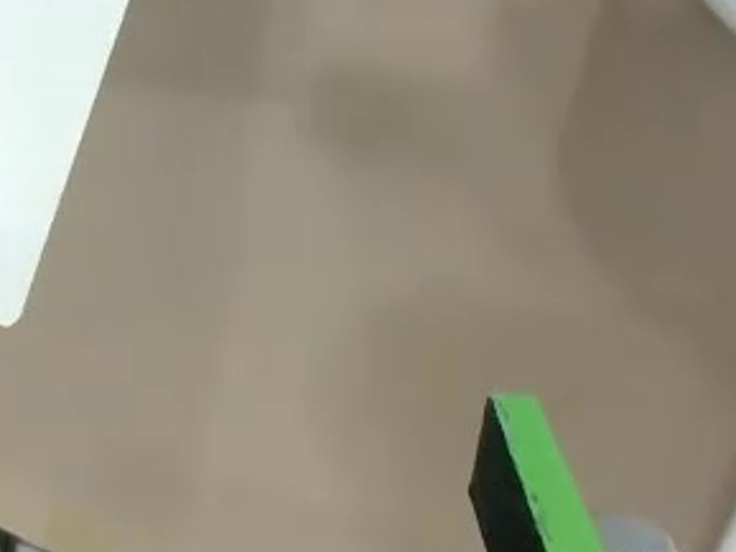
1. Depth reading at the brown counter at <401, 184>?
The depth is 15.9 inches.
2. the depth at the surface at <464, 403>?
It's about 17.0 inches away.
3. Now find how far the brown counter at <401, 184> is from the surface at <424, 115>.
They're about 1.3 inches apart.
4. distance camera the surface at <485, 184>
15.6 inches, roughly.
